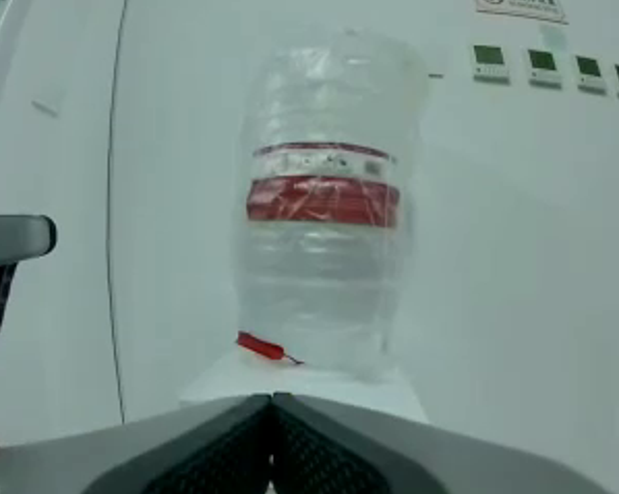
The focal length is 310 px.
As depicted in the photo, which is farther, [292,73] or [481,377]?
[481,377]

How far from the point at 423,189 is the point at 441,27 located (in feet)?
1.305

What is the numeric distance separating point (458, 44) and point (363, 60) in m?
0.414

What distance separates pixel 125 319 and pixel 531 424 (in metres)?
0.947

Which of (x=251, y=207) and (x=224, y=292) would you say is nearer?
(x=251, y=207)

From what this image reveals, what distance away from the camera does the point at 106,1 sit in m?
0.735

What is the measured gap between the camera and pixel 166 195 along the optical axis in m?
0.668

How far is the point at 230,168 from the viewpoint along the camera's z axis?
652mm

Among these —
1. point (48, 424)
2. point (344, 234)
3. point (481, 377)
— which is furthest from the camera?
point (48, 424)

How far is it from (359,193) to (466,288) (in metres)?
0.357

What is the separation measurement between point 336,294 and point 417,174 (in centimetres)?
36.0

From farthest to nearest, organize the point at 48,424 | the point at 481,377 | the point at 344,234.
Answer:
the point at 48,424, the point at 481,377, the point at 344,234

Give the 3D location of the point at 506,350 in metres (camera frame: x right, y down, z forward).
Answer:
(0.397, 0.207, 0.570)

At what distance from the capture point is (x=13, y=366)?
590 mm

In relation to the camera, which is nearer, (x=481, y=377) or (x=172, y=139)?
(x=481, y=377)

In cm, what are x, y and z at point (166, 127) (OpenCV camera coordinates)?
(-34.3, -29.4, 67.8)

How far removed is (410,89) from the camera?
16.01 inches

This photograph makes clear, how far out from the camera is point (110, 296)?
2.210 feet

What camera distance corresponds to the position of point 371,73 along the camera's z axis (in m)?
0.380

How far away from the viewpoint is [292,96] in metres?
0.387

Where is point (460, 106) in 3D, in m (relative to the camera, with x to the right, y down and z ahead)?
(0.326, -0.294, 0.604)

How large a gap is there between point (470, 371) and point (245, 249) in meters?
0.502

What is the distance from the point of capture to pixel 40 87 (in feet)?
2.082
